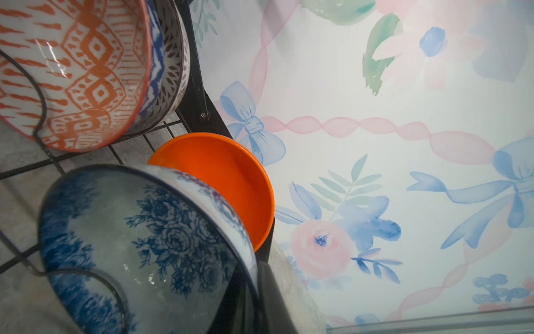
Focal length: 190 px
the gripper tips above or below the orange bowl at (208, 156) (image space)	below
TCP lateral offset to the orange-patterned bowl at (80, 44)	131 millimetres left
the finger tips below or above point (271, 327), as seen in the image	above
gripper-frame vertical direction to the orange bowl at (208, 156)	up
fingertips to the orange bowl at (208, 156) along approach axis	83 millimetres
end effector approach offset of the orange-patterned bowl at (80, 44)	99 millimetres
